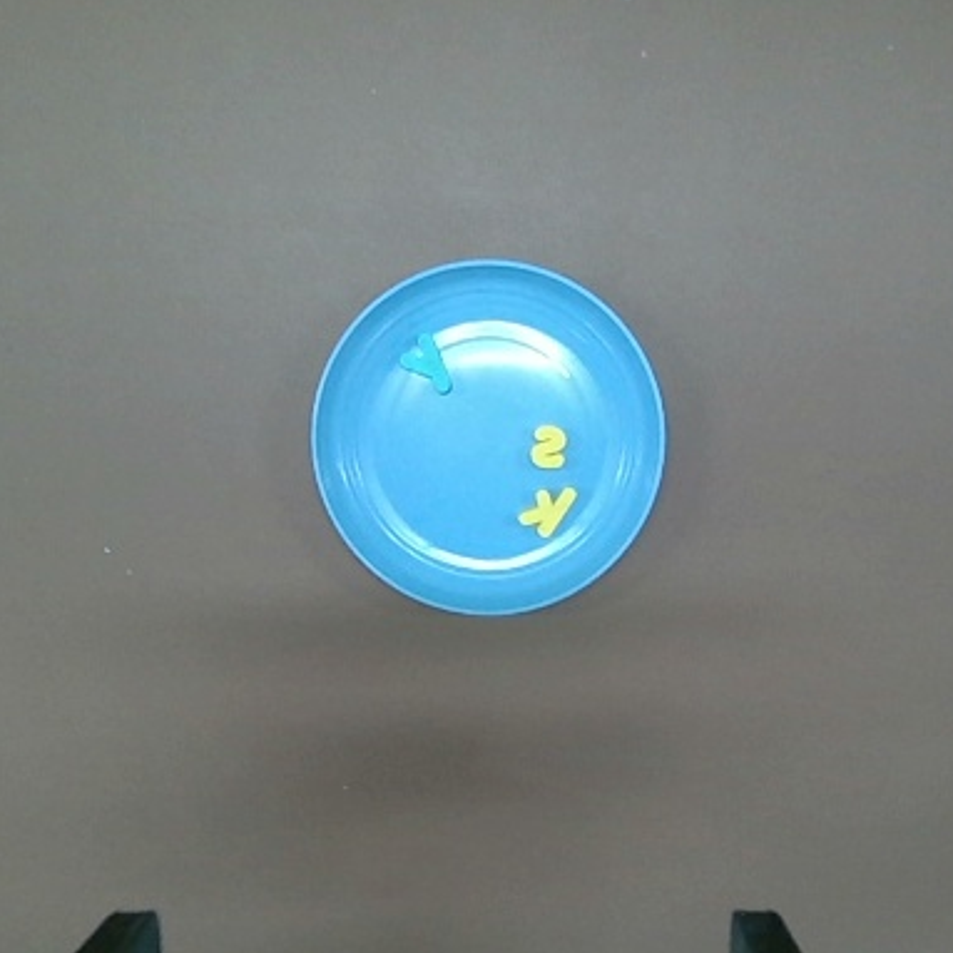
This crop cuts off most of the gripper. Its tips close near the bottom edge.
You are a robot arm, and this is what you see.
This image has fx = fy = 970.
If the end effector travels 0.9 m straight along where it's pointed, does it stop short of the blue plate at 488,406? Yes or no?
No.

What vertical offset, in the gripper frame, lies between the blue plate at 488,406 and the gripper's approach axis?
0.120 m up.

